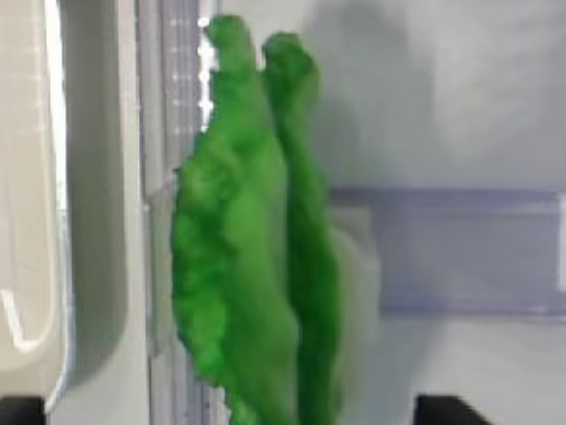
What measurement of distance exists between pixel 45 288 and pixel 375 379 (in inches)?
3.67

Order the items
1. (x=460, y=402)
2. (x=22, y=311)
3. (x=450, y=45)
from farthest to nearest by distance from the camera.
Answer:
(x=22, y=311)
(x=450, y=45)
(x=460, y=402)

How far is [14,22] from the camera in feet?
0.796

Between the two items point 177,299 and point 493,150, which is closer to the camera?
point 177,299

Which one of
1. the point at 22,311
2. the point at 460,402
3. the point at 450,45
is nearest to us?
the point at 460,402

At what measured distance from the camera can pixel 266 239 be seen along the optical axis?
0.430 ft

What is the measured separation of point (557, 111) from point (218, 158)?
12.7 cm

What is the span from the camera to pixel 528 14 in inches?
9.16

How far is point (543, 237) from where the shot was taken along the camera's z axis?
0.797 feet

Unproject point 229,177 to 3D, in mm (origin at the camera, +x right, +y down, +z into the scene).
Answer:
(-8, -5, 133)

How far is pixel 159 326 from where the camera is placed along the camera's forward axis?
25.7 centimetres

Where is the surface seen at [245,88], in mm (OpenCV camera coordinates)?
(-6, -18, 141)

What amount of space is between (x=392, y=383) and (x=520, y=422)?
0.035m

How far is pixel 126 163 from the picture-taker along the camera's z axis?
0.817 feet

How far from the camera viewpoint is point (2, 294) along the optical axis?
0.258 meters

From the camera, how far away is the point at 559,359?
24.9cm

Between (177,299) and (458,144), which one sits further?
(458,144)

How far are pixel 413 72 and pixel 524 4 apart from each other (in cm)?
2.9

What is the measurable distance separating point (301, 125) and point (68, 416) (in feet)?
0.457

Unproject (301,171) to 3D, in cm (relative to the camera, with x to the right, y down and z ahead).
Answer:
(0.3, -0.7, 15.8)

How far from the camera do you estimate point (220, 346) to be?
125 mm

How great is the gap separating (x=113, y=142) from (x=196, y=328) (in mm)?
127
